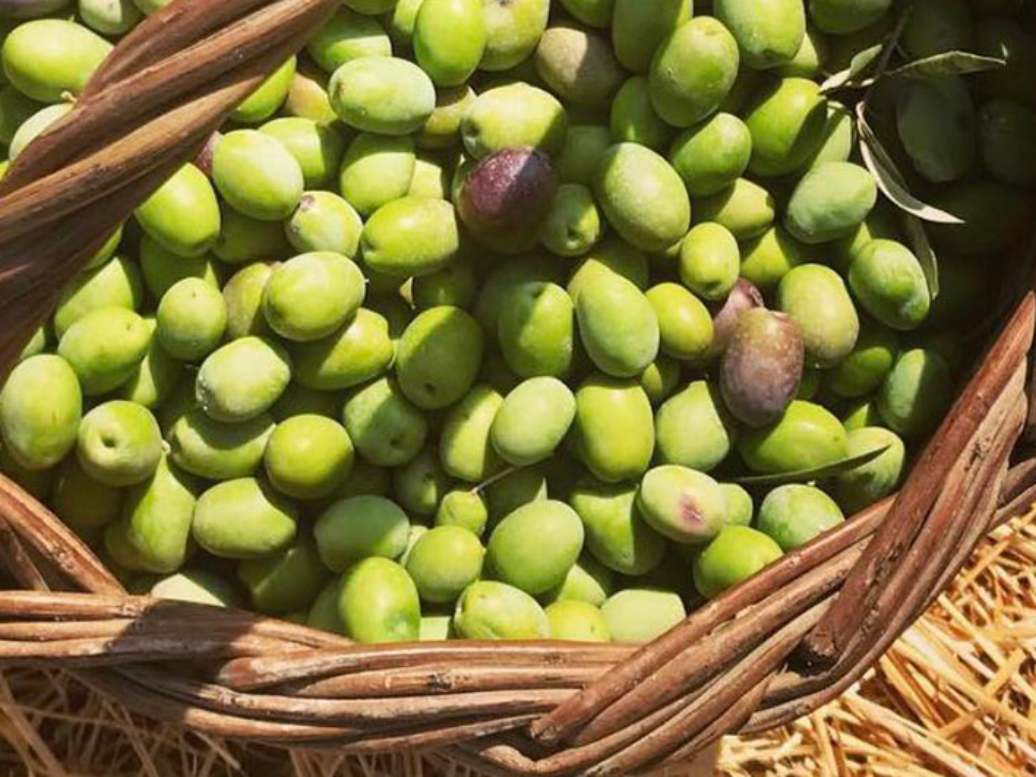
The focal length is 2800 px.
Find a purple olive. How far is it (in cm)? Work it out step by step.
Pixel: (761, 368)
Endpoints: (748, 425), (773, 310)
Apparent span = sqrt((773 - 748)**2 + (425 - 310)**2) = 118 px
Physical span ~ 2.5 cm
Distance = focal length * physical span / apparent span = 2800 * 2.5 / 118 = 59.3 cm
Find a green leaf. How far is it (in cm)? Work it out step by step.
Pixel: (812, 471)
Endpoints: (738, 485), (888, 445)
Apparent span = sqrt((888 - 738)**2 + (485 - 445)**2) = 155 px
Physical span ~ 3.3 cm
Distance = focal length * physical span / apparent span = 2800 * 3.3 / 155 = 59.6 cm
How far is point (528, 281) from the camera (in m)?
0.606
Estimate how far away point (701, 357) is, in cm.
61.2
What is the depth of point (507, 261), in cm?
61.8
